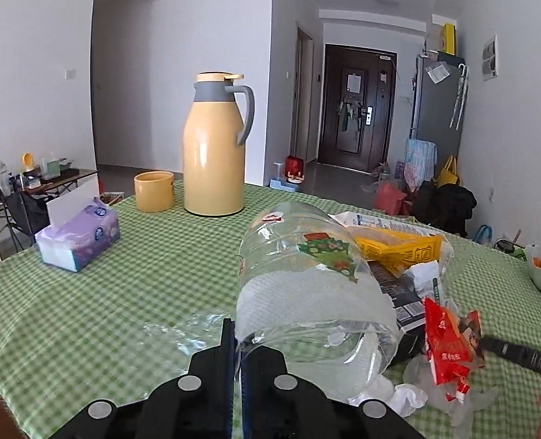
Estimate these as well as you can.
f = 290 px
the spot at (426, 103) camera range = 261.4 cm
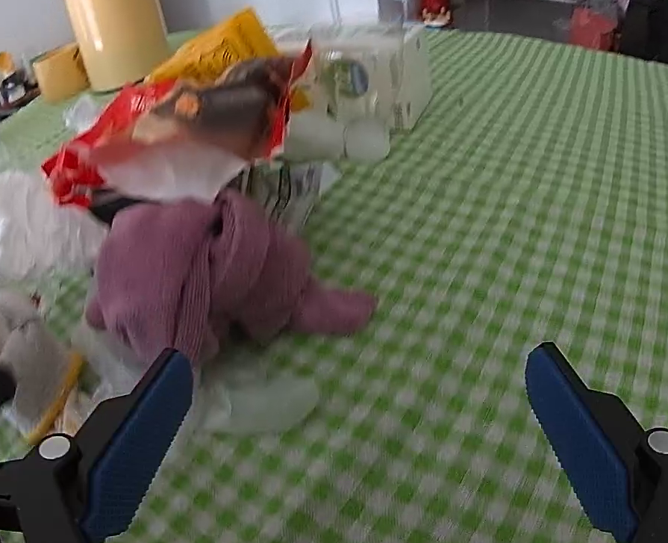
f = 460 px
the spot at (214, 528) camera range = 16.0 cm
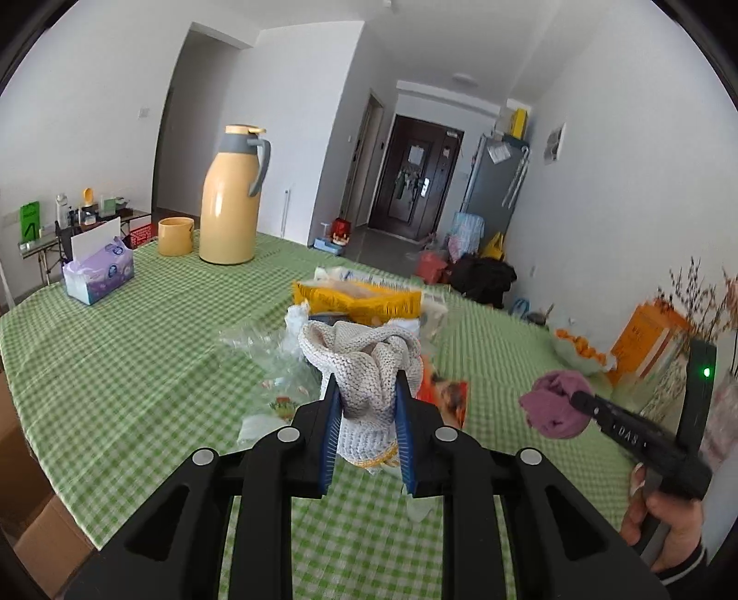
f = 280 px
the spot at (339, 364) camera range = 12.4 cm
